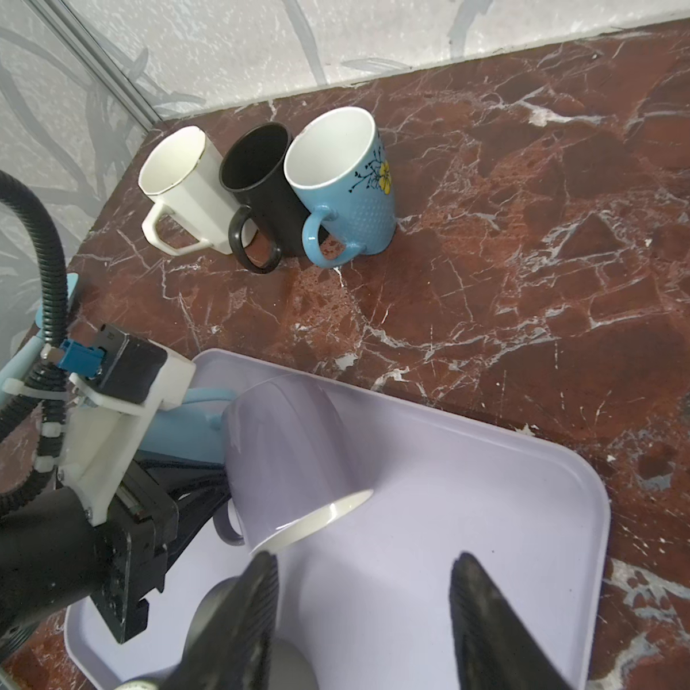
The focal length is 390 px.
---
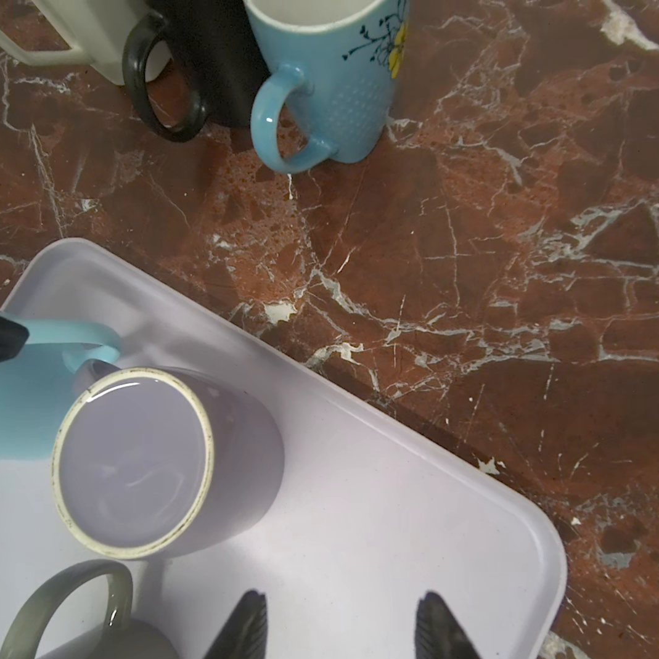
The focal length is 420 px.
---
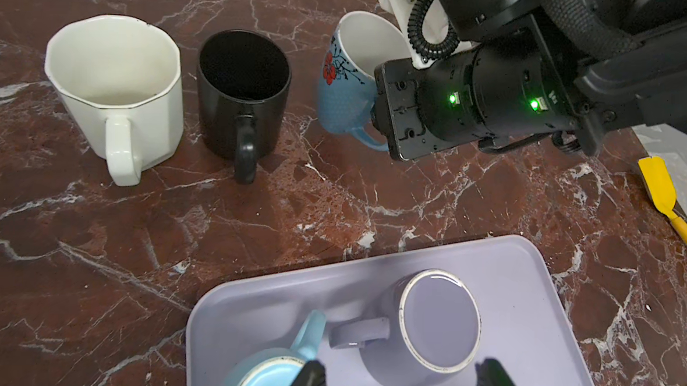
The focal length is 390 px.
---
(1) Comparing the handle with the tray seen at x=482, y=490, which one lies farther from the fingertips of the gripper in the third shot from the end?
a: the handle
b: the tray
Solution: a
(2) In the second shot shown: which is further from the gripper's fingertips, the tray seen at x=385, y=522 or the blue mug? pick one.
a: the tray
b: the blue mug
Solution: b
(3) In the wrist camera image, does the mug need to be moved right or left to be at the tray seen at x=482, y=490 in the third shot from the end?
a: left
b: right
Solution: b
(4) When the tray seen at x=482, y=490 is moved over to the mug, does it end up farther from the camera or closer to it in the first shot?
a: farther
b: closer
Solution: a
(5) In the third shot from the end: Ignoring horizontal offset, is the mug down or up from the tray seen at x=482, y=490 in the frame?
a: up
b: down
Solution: a
